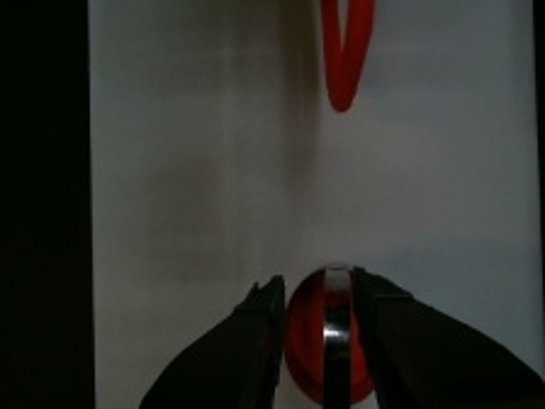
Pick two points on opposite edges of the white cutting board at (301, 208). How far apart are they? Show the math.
Real span ≈ 25.9 cm
Opposite edges: (92, 213), (538, 204)
Span in pixels = sqrt((538 - 92)^2 + (213 - 204)^2) = 446 px
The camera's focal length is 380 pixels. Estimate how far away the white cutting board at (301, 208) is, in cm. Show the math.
Depth = focal length * real span / span in pixels = 380 * 25.9 / 446 = 22.1 cm
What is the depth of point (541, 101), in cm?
20.9
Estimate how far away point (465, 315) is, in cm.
21.1
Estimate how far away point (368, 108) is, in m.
0.217
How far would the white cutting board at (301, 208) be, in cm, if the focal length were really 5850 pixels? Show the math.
Depth = focal length * real span / span in pixels = 5850 * 25.9 / 446 = 339.7 cm
